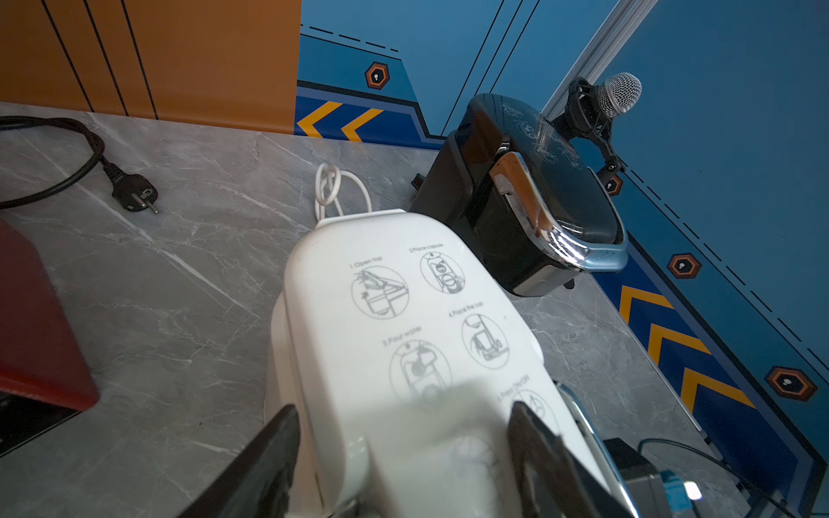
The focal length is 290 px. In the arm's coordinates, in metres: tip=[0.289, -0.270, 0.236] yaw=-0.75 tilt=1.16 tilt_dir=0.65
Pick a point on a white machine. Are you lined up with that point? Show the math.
White machine: at (404, 358)
Going straight down, the gripper lands at: (405, 418)
Offset right in the image ≈ -0.002 m
Offset up in the image ≈ 0.016 m
Image right, in the arm's axes = (cos(yaw), sin(yaw)) = (cos(-0.75), sin(-0.75)) = (0.732, -0.682)
Image up, in the arm's axes = (-sin(yaw), cos(yaw)) = (0.682, 0.732)
Move = offset right × image right + offset up × image up = -0.002 × (0.732, -0.682) + 0.016 × (0.682, 0.732) = (0.009, 0.013) m
Goal = tip + move = (0.289, -0.270) + (0.009, 0.013) = (0.298, -0.257) m
Length of the move = √(0.009² + 0.013²) = 0.016 m
Lined up (within 0.02 m)? 0.016 < 0.02, so yes
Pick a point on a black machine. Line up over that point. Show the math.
Black machine: at (511, 187)
Going straight down, the gripper lands at: (405, 418)
Offset right in the image ≈ 0.097 m
Offset up in the image ≈ 0.164 m
Image right, in the arm's axes = (cos(yaw), sin(yaw)) = (cos(-0.75), sin(-0.75)) = (0.732, -0.682)
Image up, in the arm's axes = (-sin(yaw), cos(yaw)) = (0.682, 0.732)
Move = offset right × image right + offset up × image up = 0.097 × (0.732, -0.682) + 0.164 × (0.682, 0.732) = (0.183, 0.054) m
Goal = tip + move = (0.289, -0.270) + (0.183, 0.054) = (0.472, -0.216) m
Length of the move = √(0.183² + 0.054²) = 0.191 m
Lined up to begin with (within 0.02 m)? 0.191 ≥ 0.02, so no
